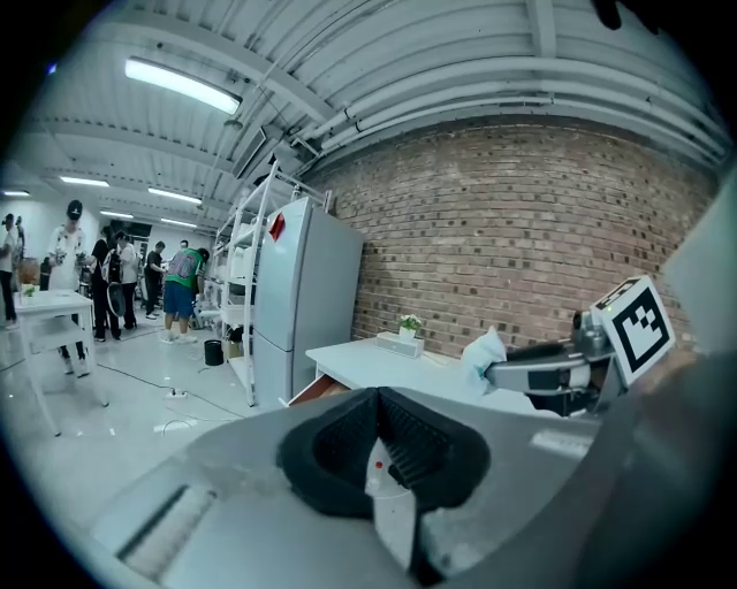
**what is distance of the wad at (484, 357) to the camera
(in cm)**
17cm

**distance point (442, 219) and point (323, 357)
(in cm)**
105cm

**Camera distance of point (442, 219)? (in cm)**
100cm

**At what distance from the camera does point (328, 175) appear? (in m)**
1.70m

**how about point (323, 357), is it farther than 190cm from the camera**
Nope

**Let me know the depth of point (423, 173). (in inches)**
43in

